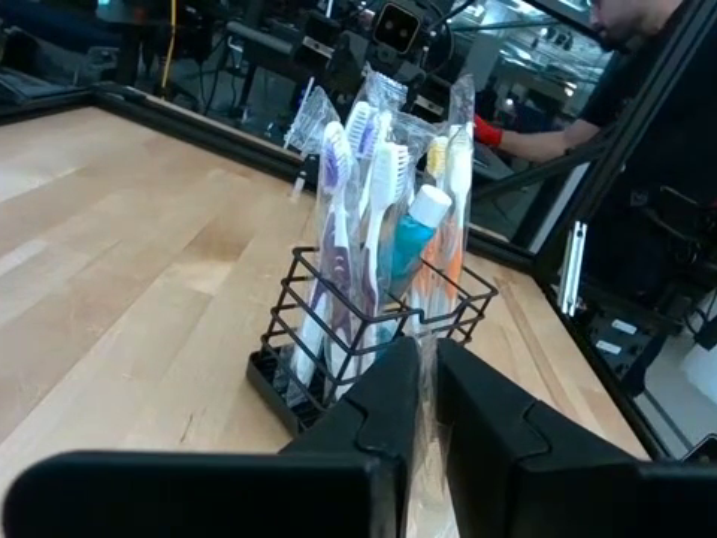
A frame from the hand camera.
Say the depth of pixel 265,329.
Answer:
about 39.8 cm
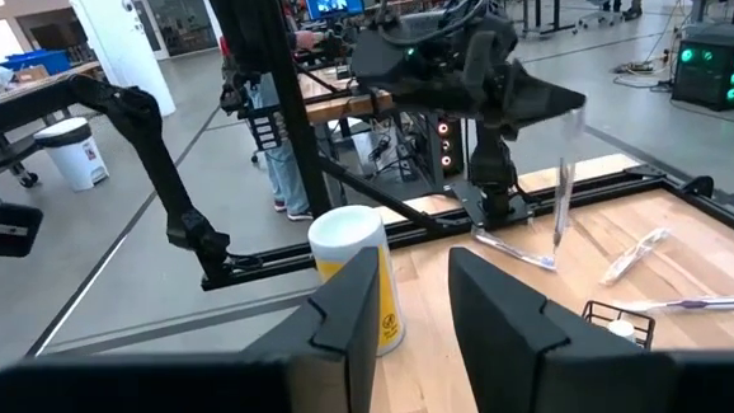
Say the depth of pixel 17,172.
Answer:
about 423.9 cm
